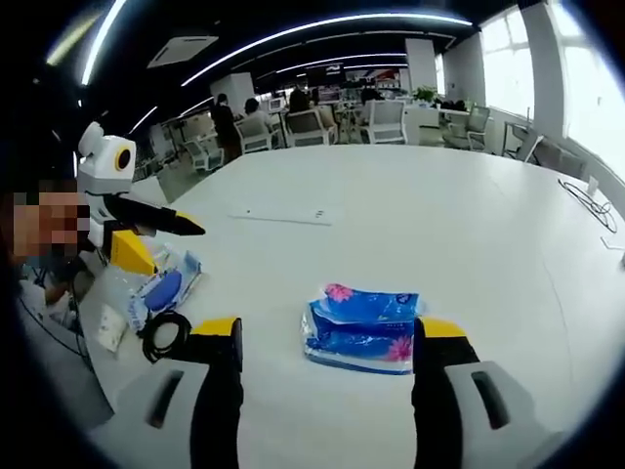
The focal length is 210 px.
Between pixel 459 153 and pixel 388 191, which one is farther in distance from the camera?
pixel 459 153

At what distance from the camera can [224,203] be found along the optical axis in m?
0.591

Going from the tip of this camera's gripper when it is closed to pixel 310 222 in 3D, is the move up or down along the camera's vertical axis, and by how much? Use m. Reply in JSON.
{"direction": "up", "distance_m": 0.066}

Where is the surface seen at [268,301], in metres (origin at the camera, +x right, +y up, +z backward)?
(-0.082, -0.110, -0.285)

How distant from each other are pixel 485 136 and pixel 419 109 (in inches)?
40.25

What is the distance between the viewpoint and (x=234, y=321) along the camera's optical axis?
3.52 inches

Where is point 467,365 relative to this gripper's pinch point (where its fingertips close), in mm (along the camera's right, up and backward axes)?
(43, 3, 78)

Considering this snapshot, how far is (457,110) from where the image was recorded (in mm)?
2312

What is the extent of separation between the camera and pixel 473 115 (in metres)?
1.932

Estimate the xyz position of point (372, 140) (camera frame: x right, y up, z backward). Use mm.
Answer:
(562, 988, -2151)

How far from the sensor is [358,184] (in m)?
0.547

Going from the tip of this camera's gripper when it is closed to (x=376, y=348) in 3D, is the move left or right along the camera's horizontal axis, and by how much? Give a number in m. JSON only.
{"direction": "right", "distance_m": 0.048}

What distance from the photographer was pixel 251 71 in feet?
14.211

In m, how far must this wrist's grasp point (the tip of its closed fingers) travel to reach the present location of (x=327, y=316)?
0.106

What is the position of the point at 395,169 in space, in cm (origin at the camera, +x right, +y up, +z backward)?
(22.7, 18.0, -59.7)

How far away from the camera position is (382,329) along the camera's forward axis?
0.650 feet

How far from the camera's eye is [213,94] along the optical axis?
14.246 ft

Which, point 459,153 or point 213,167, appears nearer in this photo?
point 459,153

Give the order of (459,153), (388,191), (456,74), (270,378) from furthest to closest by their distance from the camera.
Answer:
(456,74)
(459,153)
(388,191)
(270,378)

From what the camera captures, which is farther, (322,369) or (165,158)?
(165,158)

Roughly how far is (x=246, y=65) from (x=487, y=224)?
6443 mm

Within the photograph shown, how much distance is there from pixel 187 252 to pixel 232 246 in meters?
0.104

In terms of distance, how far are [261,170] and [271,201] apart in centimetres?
31.7

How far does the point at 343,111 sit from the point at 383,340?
3222 millimetres

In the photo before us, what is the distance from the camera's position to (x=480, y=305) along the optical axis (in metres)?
0.210

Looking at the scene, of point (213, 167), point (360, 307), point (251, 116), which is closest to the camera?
point (360, 307)

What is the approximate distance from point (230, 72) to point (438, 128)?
586.3 centimetres
